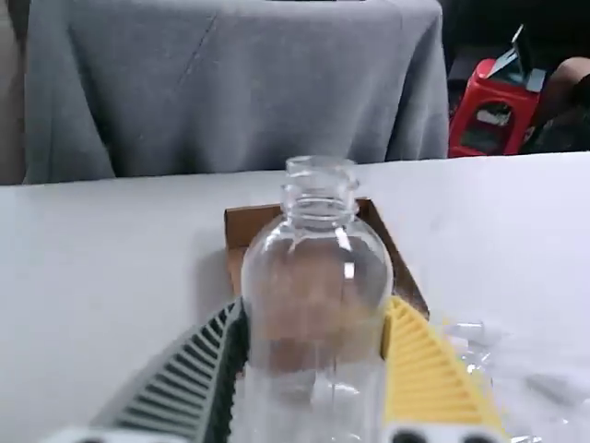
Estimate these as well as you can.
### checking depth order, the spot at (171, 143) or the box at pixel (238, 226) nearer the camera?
The box at pixel (238, 226).

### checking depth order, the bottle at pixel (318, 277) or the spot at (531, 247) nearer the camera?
The bottle at pixel (318, 277).

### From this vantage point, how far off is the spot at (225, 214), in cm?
39.6 cm.

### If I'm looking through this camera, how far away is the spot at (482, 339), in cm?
37.6 cm.

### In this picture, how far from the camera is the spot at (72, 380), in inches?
12.9 in.

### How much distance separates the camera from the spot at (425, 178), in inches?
21.5 in.

